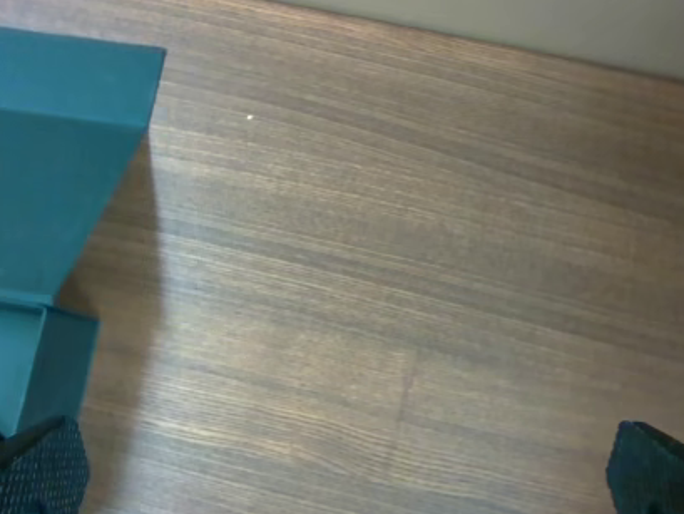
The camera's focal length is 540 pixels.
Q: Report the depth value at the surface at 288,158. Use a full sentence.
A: The surface at 288,158 appears at a camera distance of 0.462 meters.
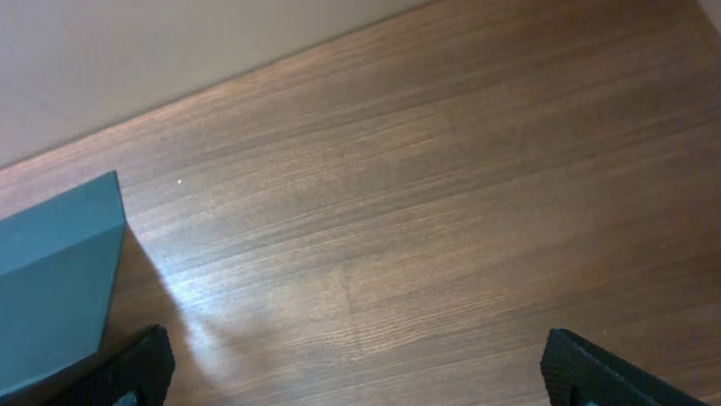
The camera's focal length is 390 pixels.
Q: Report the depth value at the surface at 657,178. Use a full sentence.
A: The surface at 657,178 appears at a camera distance of 0.407 meters.
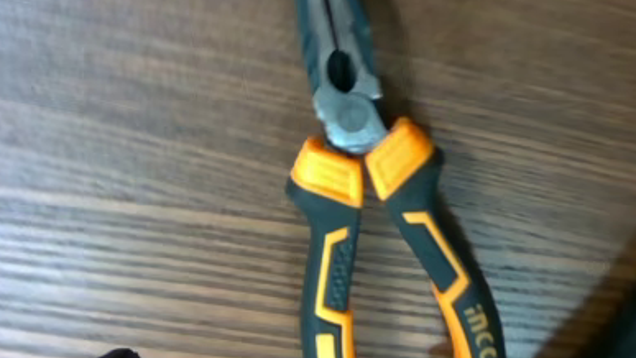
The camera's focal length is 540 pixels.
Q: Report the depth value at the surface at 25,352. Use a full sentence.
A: The surface at 25,352 appears at a camera distance of 0.187 meters.
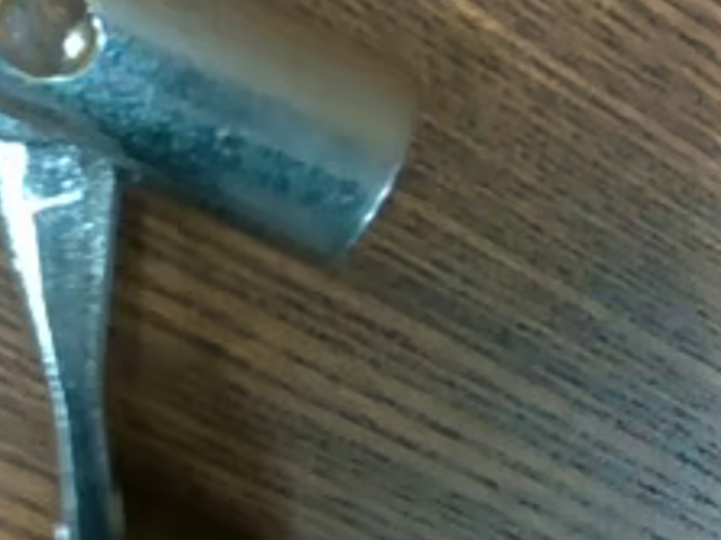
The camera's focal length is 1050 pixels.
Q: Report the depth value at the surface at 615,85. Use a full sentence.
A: The surface at 615,85 appears at a camera distance of 0.095 meters.
